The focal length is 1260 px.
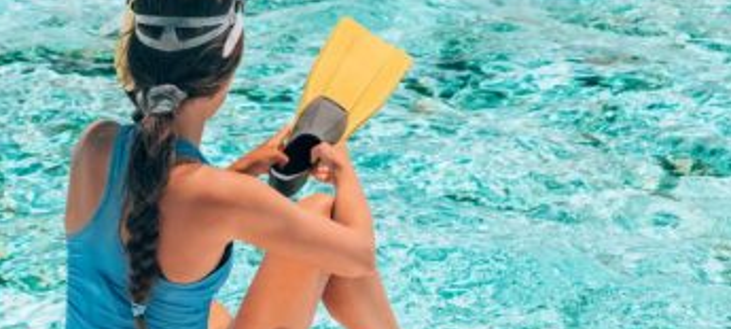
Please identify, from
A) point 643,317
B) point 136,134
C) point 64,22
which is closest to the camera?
point 136,134

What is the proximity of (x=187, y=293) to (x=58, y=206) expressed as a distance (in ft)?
11.6

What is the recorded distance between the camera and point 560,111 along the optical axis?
23.1 ft

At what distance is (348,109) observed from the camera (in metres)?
3.10

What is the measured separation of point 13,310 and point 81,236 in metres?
2.57

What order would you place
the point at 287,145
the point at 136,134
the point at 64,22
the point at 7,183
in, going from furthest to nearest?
the point at 64,22 > the point at 7,183 > the point at 287,145 > the point at 136,134

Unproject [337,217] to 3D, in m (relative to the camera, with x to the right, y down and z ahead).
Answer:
(-0.06, 0.11, 2.64)

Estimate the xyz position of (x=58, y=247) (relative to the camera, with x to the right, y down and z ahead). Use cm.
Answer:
(-130, 35, 524)

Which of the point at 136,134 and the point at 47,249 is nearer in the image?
the point at 136,134

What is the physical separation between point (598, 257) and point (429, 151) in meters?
1.44

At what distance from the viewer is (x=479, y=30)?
8.74m

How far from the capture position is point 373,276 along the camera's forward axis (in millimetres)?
2926

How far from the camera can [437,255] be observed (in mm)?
5261

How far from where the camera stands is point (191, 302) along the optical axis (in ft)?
7.79

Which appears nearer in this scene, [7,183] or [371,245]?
[371,245]

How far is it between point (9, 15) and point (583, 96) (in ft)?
13.8

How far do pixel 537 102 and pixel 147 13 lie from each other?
5.12 meters

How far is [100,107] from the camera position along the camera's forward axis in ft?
23.1

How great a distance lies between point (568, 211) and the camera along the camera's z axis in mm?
5696

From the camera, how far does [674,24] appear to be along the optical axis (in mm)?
8881

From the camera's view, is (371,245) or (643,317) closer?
(371,245)

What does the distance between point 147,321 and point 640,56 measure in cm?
620

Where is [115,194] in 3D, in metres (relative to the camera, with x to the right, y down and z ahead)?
(-0.46, 0.05, 2.27)
